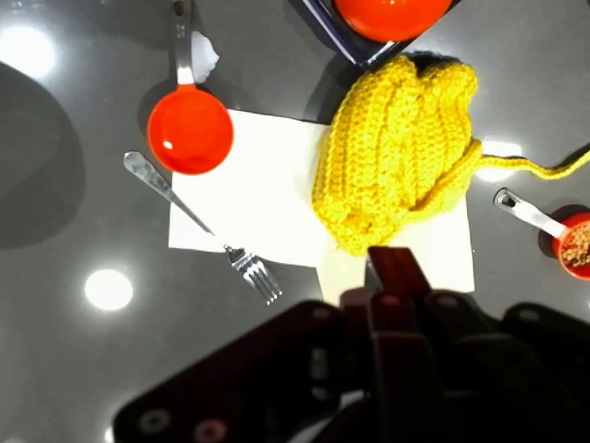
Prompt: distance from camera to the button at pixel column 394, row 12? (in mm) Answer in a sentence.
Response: From the viewpoint of this photo, the button at pixel column 394, row 12 is 338 mm away.

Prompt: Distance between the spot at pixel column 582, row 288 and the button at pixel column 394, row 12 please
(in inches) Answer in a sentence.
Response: The distance separating the spot at pixel column 582, row 288 and the button at pixel column 394, row 12 is roughly 15.4 in.

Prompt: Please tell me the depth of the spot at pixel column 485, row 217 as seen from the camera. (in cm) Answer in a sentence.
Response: Looking through the camera, the spot at pixel column 485, row 217 is about 50.8 cm away.

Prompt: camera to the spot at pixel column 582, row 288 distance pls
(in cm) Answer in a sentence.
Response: The depth of the spot at pixel column 582, row 288 is 54.5 cm.

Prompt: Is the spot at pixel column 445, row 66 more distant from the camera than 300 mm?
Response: Yep

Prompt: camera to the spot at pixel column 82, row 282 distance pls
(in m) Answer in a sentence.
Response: The distance between the lens and the spot at pixel column 82, row 282 is 0.528 m.

